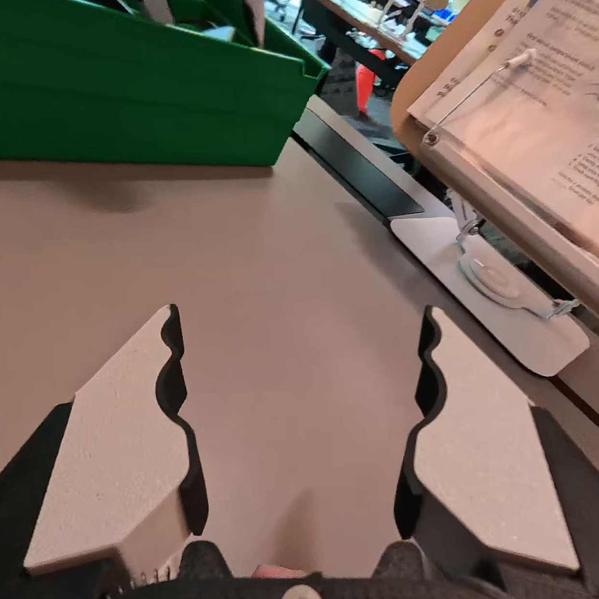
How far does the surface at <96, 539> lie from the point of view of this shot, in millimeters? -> Around 58 mm.
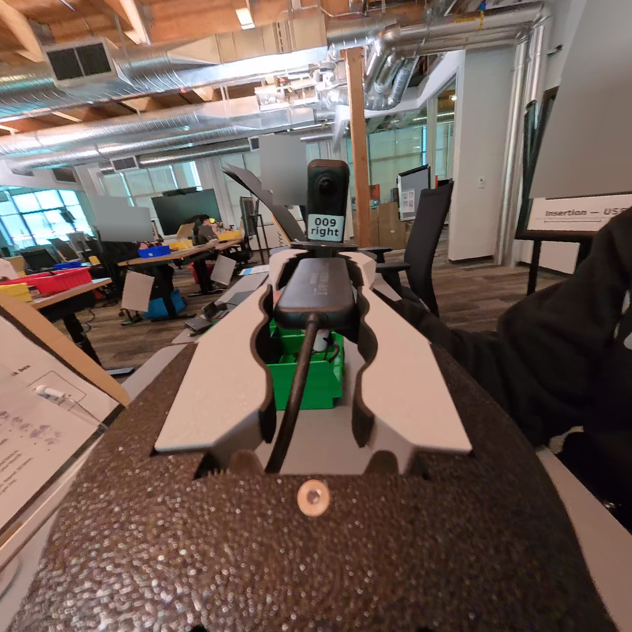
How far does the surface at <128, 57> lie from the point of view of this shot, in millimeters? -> Around 2743 mm.
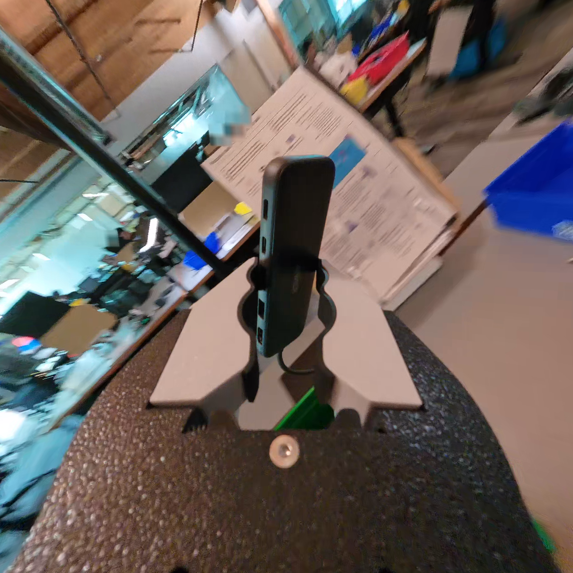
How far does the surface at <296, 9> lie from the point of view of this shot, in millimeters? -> Around 4972 mm.
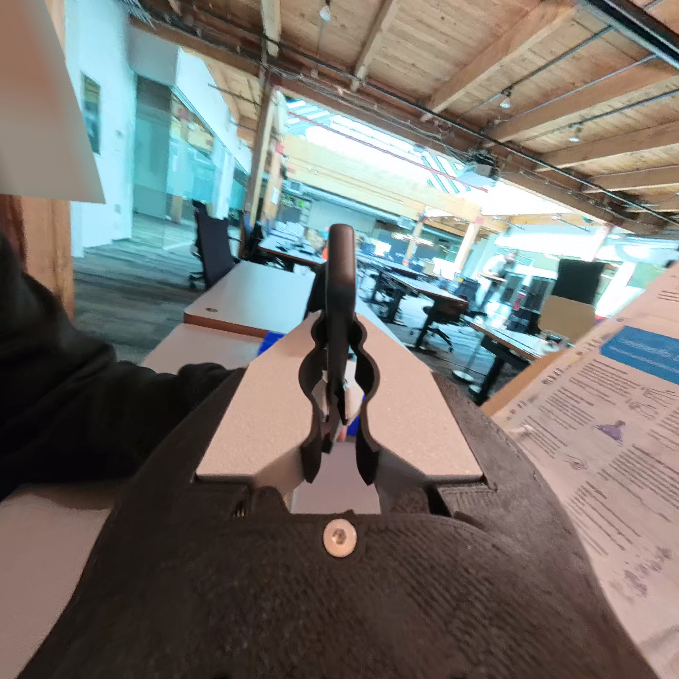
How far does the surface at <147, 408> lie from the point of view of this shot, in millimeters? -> Around 328 mm.
